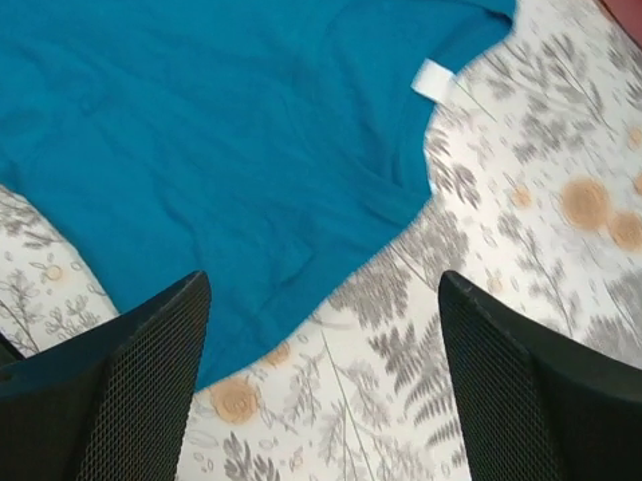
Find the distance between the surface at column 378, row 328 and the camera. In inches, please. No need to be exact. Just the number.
14
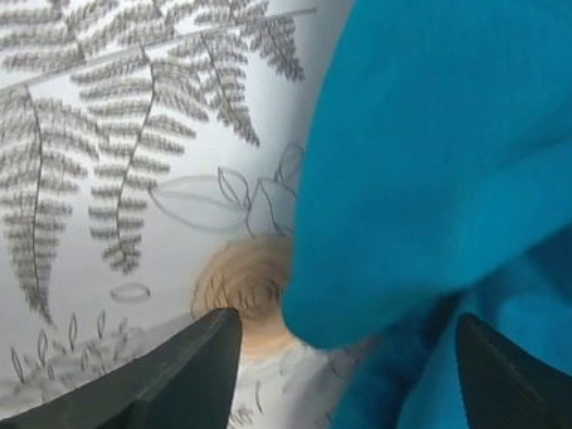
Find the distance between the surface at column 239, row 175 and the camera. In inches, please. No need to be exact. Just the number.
6
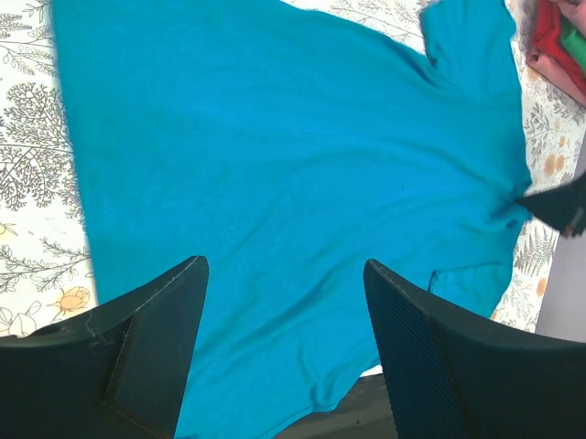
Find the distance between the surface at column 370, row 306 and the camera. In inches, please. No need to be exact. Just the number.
5
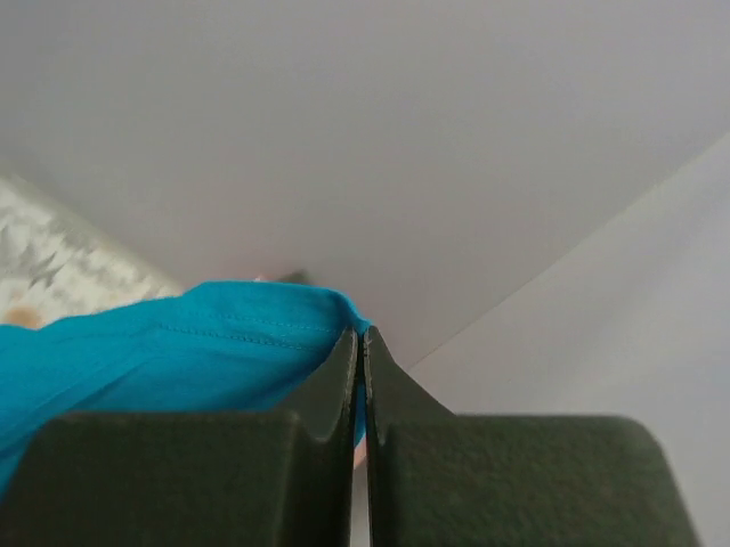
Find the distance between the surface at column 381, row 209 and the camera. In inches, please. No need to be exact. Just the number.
26
